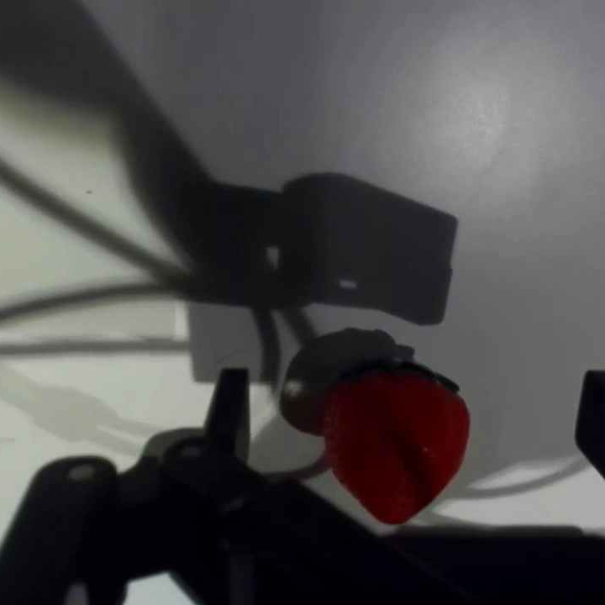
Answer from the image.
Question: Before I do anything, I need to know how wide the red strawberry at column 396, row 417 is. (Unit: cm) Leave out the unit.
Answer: 4.6

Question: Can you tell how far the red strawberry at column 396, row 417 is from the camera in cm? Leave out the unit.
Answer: 18.9

